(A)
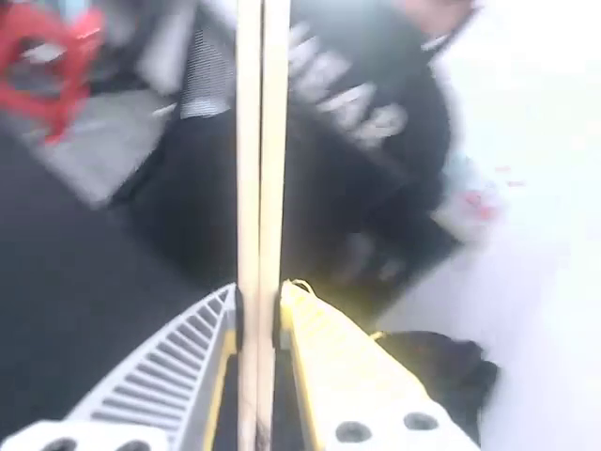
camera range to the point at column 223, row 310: 4.5 inches.
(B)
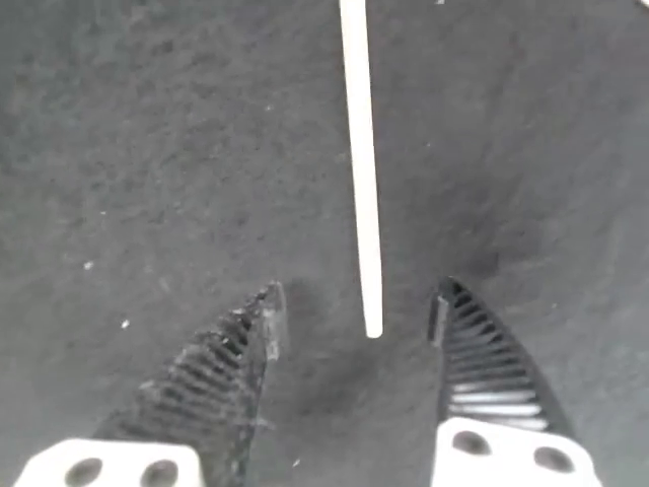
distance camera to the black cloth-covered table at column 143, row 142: 4.4 inches.
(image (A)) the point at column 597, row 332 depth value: 31.4 inches.
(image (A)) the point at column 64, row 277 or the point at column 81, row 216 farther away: The point at column 81, row 216.
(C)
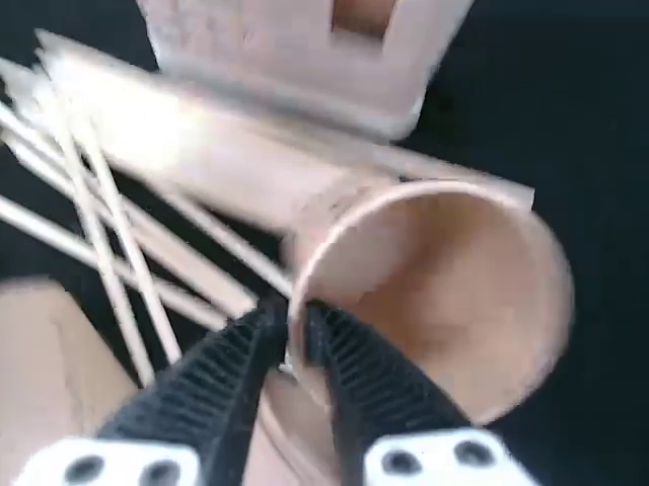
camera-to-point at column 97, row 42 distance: 8.9 inches.
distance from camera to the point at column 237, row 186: 8.3 inches.
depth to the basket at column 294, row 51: 8.0 inches.
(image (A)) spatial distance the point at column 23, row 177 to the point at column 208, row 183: 11.9 inches.
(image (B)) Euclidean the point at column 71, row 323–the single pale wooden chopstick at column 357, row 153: 3.6 inches.
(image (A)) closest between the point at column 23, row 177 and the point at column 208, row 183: The point at column 23, row 177.
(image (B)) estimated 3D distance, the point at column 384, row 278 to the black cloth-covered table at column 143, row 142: 3.1 inches.
